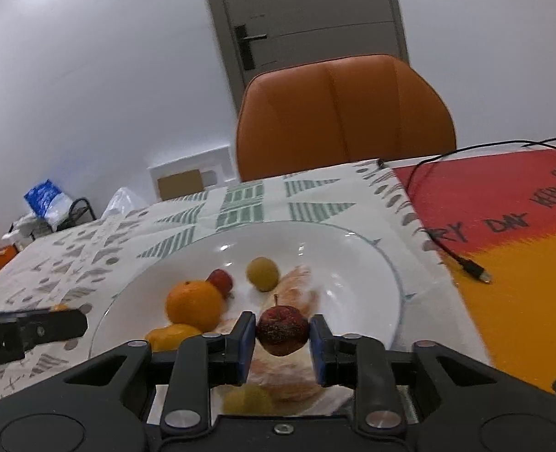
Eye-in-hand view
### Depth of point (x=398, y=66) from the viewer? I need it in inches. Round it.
28

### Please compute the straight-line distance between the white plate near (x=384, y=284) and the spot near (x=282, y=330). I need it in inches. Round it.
4

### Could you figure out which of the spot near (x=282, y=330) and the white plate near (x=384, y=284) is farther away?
white plate

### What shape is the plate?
Round

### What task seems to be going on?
Picking or placing fruit

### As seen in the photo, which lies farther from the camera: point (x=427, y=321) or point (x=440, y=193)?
point (x=440, y=193)

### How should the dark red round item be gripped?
Gently, without squeezing hard

